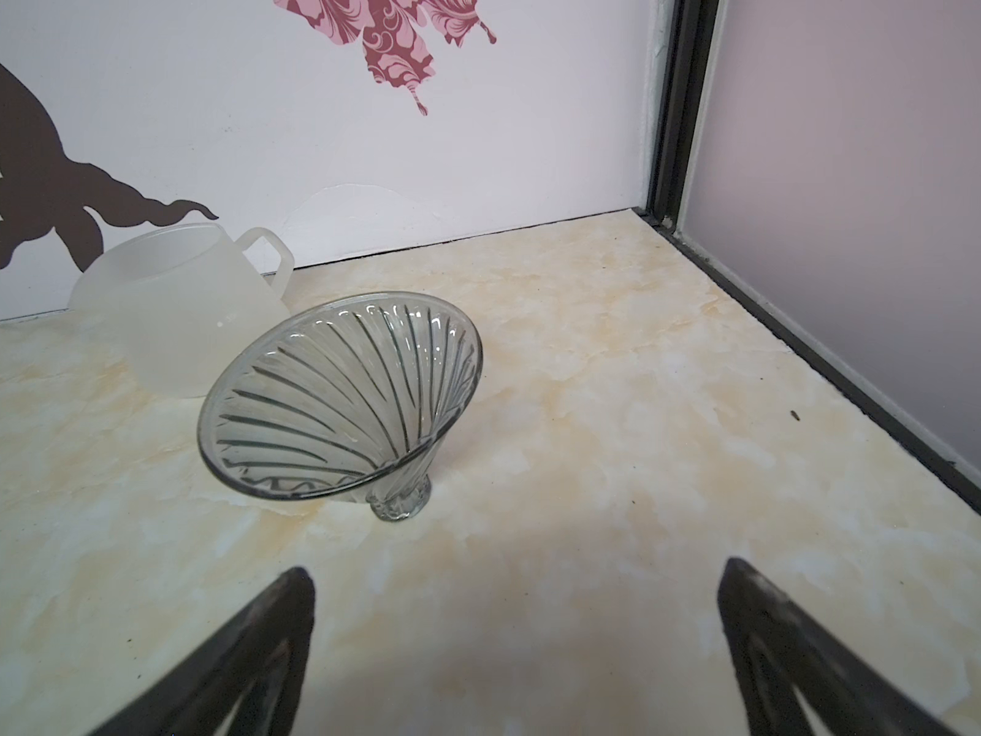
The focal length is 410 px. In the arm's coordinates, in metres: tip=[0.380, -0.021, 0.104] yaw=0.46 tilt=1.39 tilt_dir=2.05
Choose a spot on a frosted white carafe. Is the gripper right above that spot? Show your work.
Frosted white carafe: pixel (177, 289)
Going straight down, the gripper lands at: (530, 713)
Error right in the picture ≈ -0.202 m
Error up in the picture ≈ 0.176 m
Picture right, in the arm's axes = (cos(yaw), sin(yaw)) = (cos(0.46), sin(0.46)) = (0.896, 0.444)
Picture up, in the arm's axes = (-sin(yaw), cos(yaw)) = (-0.444, 0.896)
Move = error right × picture right + error up × picture up = -0.202 × (0.896, 0.444) + 0.176 × (-0.444, 0.896) = (-0.259, 0.068) m
Target = tip + move = (0.380, -0.021) + (-0.259, 0.068) = (0.121, 0.047) m
Distance to move = √((-0.259)² + 0.068²) = 0.268 m
Lined up (within 0.02 m)? 0.268 ≥ 0.02, so no
